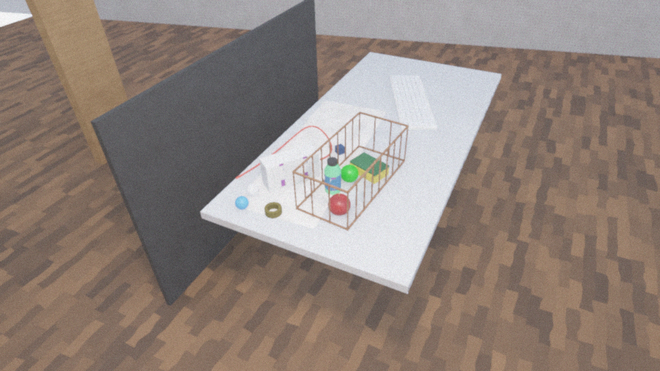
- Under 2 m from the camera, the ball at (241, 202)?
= yes
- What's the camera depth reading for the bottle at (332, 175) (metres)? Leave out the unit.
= 1.26
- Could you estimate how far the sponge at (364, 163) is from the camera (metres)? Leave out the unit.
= 1.37
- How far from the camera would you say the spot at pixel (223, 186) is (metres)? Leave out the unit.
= 1.87
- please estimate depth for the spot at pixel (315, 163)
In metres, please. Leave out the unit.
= 1.34
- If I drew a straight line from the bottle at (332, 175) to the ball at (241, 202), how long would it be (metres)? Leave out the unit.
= 0.27
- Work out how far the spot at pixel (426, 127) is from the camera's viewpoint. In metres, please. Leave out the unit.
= 1.58
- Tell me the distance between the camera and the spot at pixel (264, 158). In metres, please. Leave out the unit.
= 1.30
